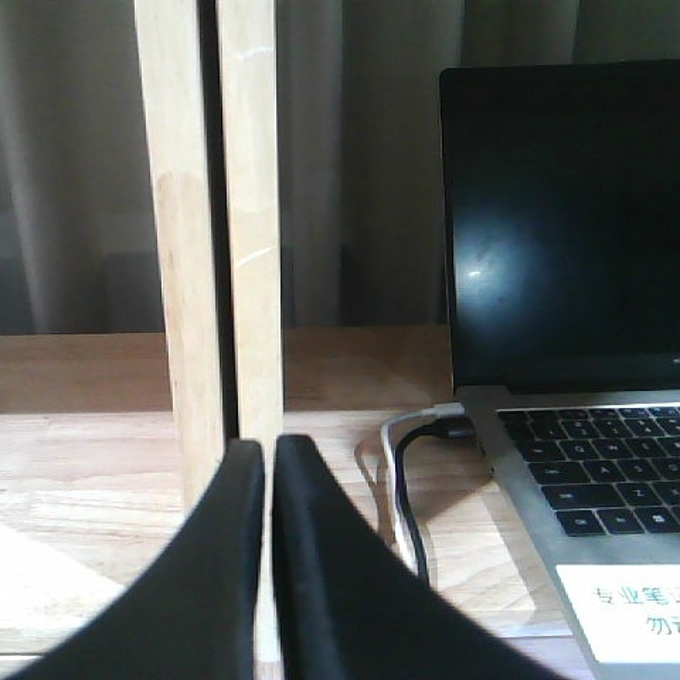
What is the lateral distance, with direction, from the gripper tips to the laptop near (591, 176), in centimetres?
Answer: 22.1 cm to the right.
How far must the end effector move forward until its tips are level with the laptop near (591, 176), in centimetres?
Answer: Approx. 36.4 cm.
